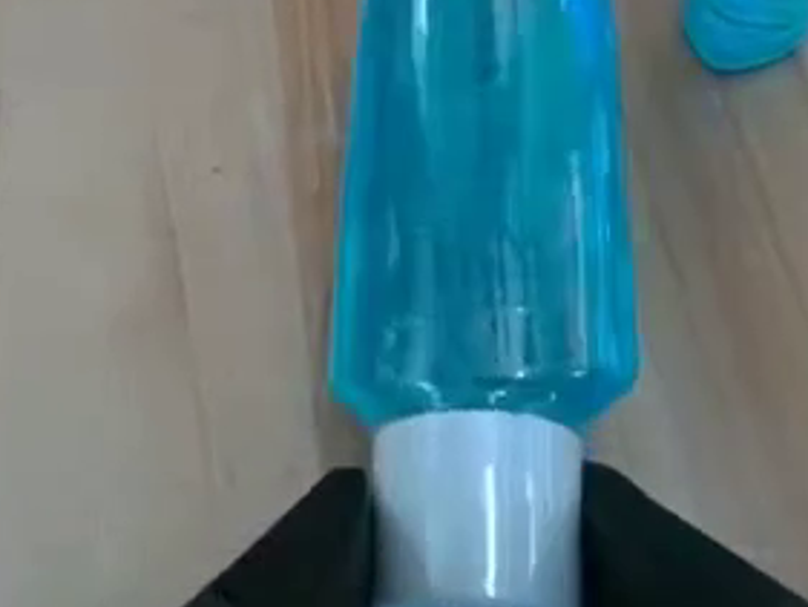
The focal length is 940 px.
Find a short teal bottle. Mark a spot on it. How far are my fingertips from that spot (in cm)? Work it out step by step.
Where the fingertips would meet: at (470, 507), depth: about 10.9 cm
Short teal bottle: at (484, 349), depth: about 9.0 cm
Ahead = object depth - fingertip depth = 9.0 - 10.9 = -1.9 cm
Right of the fingertips: about -0.1 cm
Down from the fingertips: about -1.8 cm
Distance = sqrt(ahead^2 + right^2 + down^2) = sqrt((-1.9)^2 + (-0.1)^2 + (-1.8)^2) = 2.6 cm
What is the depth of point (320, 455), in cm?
10.4
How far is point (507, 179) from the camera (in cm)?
9.6
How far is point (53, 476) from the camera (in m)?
0.10
